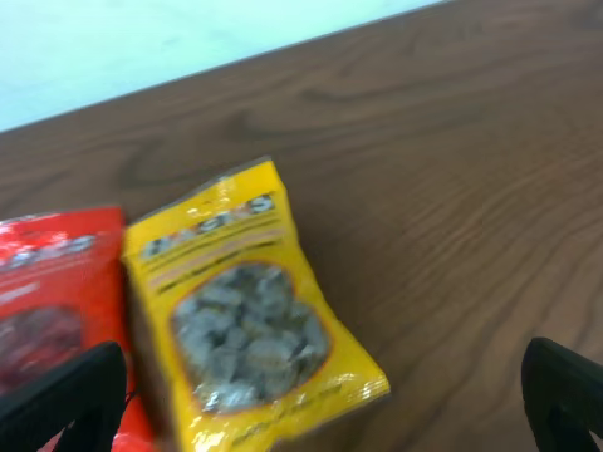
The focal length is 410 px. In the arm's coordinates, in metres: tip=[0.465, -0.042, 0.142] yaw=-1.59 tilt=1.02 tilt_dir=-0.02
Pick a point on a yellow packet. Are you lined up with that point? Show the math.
Yellow packet: at (266, 369)
Going straight down, the gripper lands at: (316, 443)
Offset right in the image ≈ -0.027 m
Offset up in the image ≈ 0.032 m
Image right, in the arm's axes = (cos(yaw), sin(yaw)) = (cos(-1.59), sin(-1.59)) = (-0.019, -1.000)
Image up, in the arm's axes = (-sin(yaw), cos(yaw)) = (1.000, -0.019)
Move = offset right × image right + offset up × image up = -0.027 × (-0.019, -1.000) + 0.032 × (1.000, -0.019) = (0.033, 0.026) m
Target = tip + move = (0.465, -0.042) + (0.033, 0.026) = (0.498, -0.016) m
Distance to move = √(0.033² + 0.026²) = 0.042 m
Lined up (within 0.02 m)? 0.042 ≥ 0.02, so no
